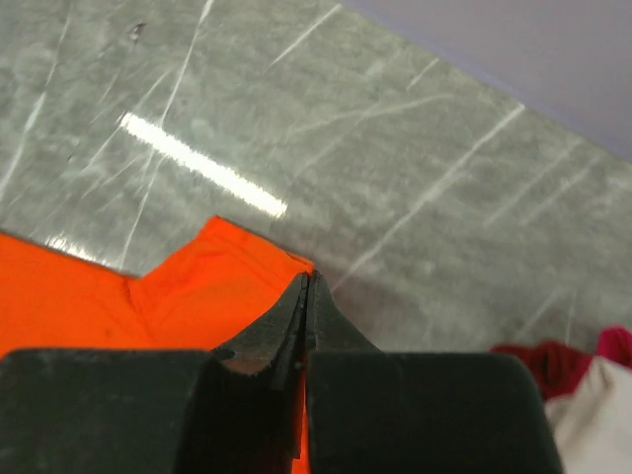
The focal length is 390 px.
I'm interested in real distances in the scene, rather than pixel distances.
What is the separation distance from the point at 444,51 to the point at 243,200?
0.177 meters

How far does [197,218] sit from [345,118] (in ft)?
0.425

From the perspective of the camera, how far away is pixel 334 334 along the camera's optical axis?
8.8 cm

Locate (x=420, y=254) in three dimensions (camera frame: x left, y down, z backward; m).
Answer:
(-0.068, 0.014, -0.273)

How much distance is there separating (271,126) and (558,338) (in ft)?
0.822

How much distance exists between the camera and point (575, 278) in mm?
266

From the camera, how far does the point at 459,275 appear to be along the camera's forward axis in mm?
271

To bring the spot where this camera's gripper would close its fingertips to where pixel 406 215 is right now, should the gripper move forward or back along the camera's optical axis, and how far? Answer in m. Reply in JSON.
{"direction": "forward", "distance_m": 0.125}

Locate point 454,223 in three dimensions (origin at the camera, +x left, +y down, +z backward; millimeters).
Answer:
(-92, -8, -272)

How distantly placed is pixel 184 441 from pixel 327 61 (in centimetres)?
28.6

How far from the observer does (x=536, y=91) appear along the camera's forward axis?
264mm

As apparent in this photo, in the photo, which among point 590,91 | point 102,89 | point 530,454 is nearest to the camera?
point 530,454

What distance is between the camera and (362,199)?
276 millimetres

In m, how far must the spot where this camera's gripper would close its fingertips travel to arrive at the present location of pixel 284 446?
0.082

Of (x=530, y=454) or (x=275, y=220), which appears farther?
(x=275, y=220)

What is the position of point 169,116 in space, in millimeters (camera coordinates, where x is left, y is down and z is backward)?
(114, -88, -287)

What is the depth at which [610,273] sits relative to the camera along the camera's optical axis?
26.5 cm

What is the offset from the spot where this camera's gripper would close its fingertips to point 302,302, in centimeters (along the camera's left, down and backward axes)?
(0.1, 0.1, 3.6)

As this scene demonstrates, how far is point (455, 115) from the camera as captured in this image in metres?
0.273

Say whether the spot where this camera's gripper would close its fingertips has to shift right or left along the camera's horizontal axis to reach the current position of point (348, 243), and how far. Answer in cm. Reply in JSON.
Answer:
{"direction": "right", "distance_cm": 2.3}

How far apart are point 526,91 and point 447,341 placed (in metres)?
0.181

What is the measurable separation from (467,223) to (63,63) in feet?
1.062

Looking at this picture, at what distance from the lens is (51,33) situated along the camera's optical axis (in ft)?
0.964

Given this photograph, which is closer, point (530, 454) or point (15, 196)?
point (530, 454)

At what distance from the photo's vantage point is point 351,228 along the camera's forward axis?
277mm

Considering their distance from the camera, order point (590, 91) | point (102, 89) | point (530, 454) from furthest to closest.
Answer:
point (102, 89) > point (590, 91) > point (530, 454)
